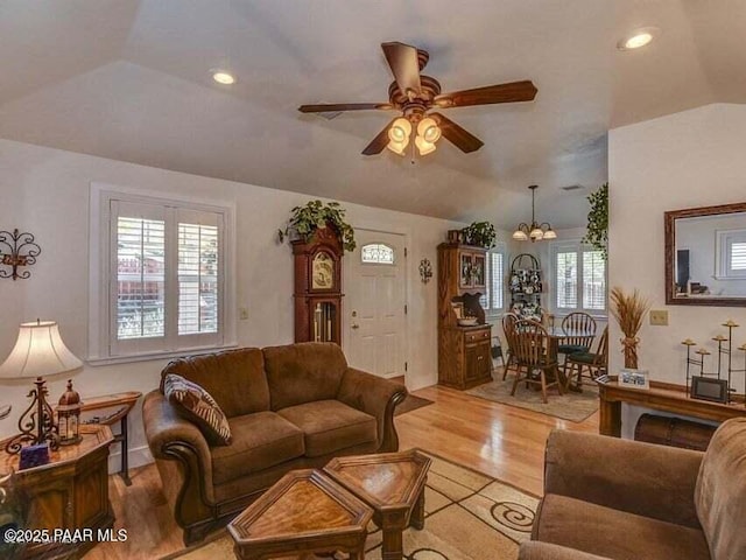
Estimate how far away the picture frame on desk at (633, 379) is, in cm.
277.0
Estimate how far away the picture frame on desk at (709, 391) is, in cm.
245.5
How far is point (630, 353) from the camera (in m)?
2.90
